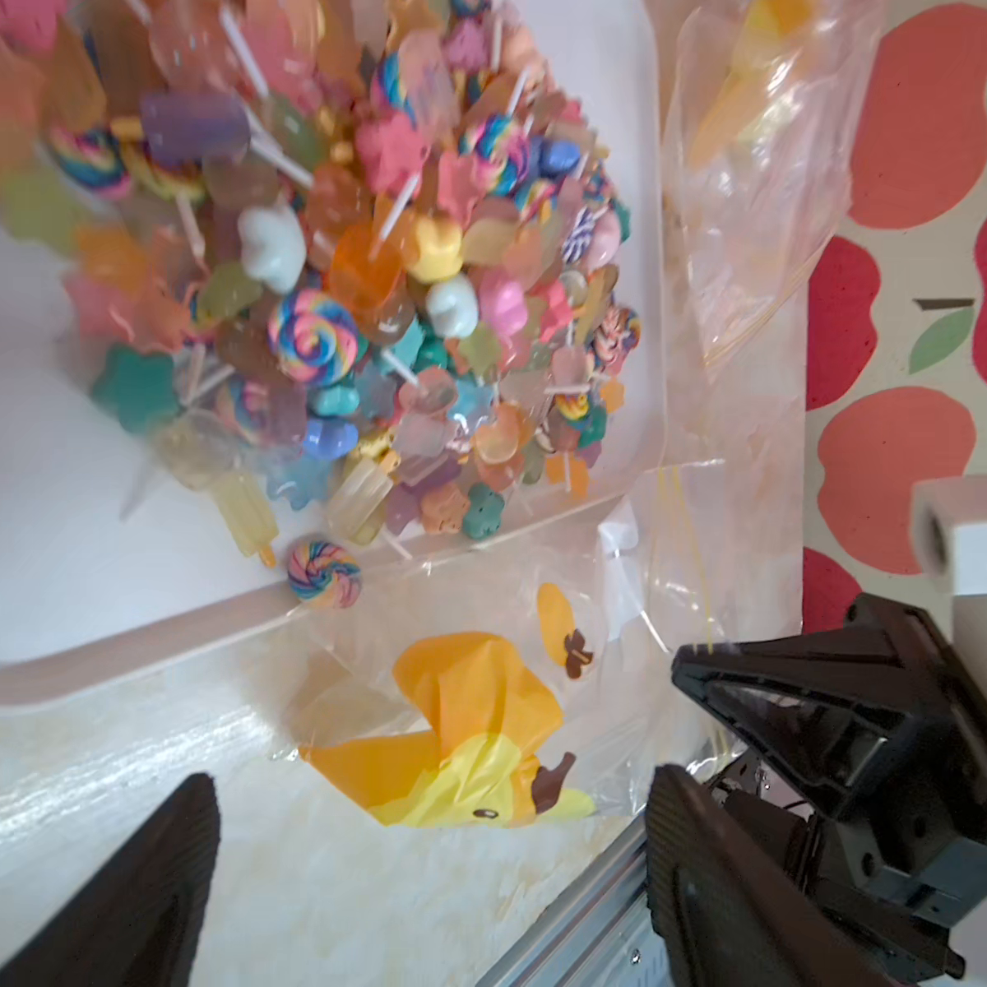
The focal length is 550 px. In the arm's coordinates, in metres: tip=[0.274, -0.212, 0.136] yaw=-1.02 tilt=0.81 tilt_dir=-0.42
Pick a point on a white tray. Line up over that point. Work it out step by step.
White tray: at (20, 598)
Spot straight below the gripper: (198, 638)
Error right in the picture ≈ -0.046 m
Error up in the picture ≈ 0.019 m
Picture right, in the arm's axes = (cos(yaw), sin(yaw)) = (cos(-1.02), sin(-1.02)) = (0.523, -0.852)
Picture up, in the arm's axes = (-sin(yaw), cos(yaw)) = (0.852, 0.523)
Move = error right × picture right + error up × picture up = -0.046 × (0.523, -0.852) + 0.019 × (0.852, 0.523) = (-0.008, 0.049) m
Goal = tip + move = (0.274, -0.212) + (-0.008, 0.049) = (0.266, -0.163) m
Distance to move = √((-0.008)² + 0.049²) = 0.050 m
Already lined up (within 0.02 m)? 0.050 ≥ 0.02, so no
